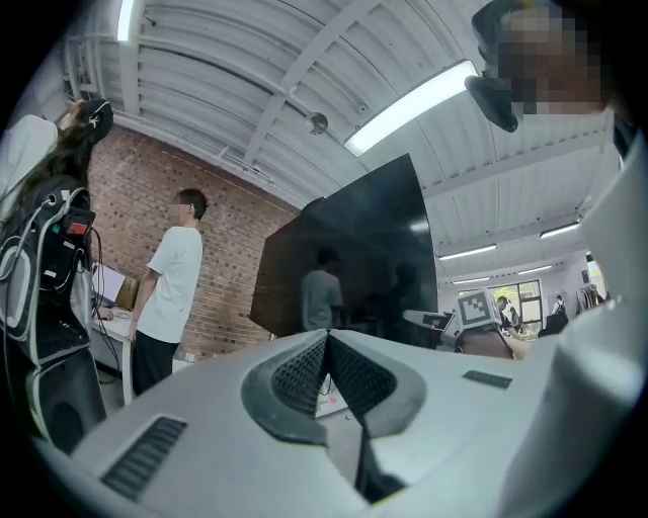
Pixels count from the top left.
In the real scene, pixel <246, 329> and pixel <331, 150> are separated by 2.2 metres, point to point.
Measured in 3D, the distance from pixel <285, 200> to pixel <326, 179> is 0.7 metres.
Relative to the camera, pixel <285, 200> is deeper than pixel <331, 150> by 0.5 metres.
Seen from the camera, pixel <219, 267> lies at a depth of 1.4 metres.
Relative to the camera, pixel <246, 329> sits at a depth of 1.4 metres.
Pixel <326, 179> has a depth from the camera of 2.0 metres.
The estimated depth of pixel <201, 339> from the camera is 1.1 metres.
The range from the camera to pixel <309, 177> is 2.0 metres.
